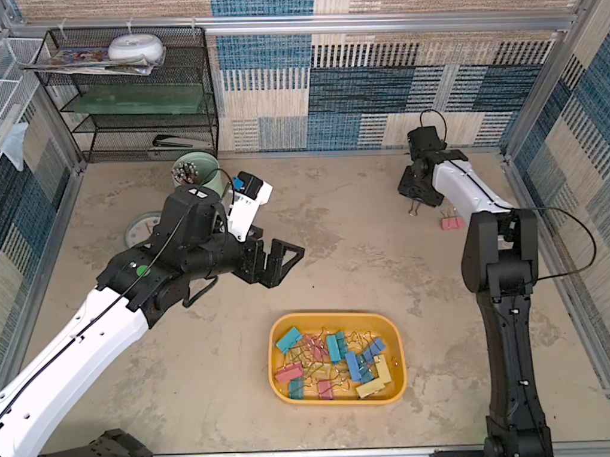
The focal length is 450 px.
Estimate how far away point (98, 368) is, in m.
0.469
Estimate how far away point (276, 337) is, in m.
0.868
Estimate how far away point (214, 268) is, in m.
0.602
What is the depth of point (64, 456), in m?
0.544
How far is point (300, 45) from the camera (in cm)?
102.7
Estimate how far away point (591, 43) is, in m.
0.947
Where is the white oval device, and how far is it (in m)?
(130, 48), 0.905 m
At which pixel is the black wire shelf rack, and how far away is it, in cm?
(125, 95), 100.2 cm
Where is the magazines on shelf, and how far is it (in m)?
(63, 59), 0.927 m
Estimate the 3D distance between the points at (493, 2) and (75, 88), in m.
0.948
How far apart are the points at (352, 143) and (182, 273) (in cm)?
83.1
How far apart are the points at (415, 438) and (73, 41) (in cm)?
102.1
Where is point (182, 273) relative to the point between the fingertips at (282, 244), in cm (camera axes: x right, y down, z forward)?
-12.0, 1.5, -18.1
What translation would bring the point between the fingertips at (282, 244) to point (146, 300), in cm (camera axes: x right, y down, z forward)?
-14.8, 3.6, -23.1
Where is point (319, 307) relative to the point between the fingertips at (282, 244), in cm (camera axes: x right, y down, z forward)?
8.0, 15.5, 22.8
